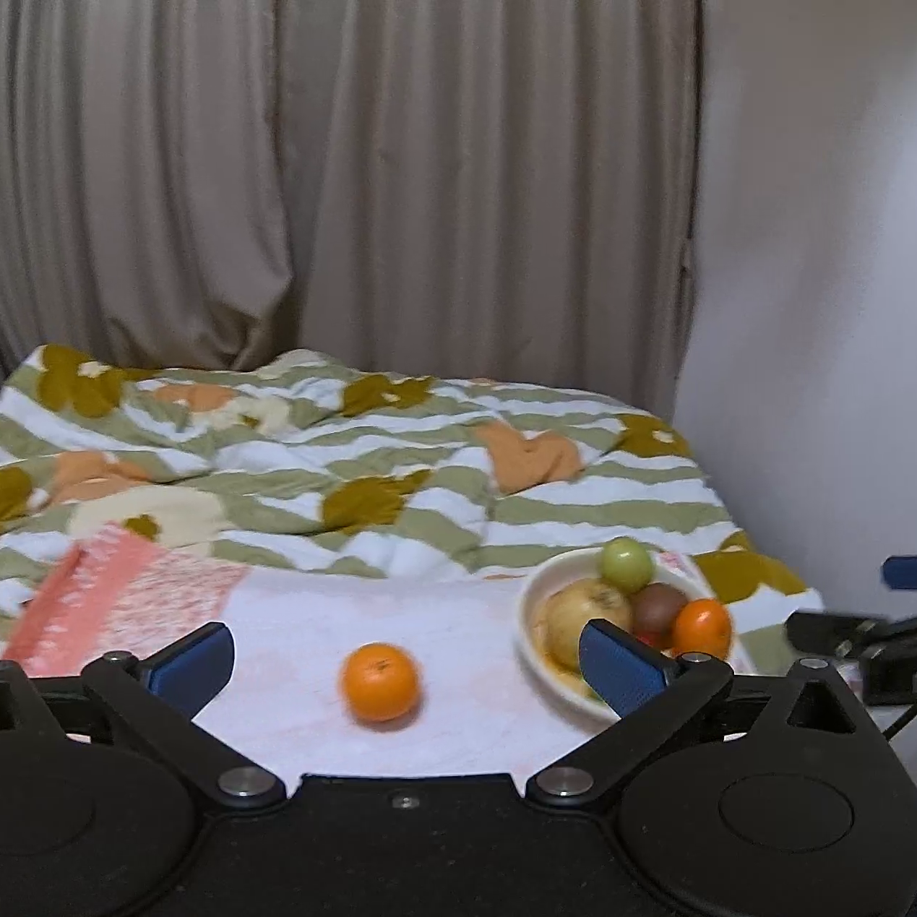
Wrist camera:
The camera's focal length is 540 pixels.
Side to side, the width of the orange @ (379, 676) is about 2.1in.
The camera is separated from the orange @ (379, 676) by 14.1in.
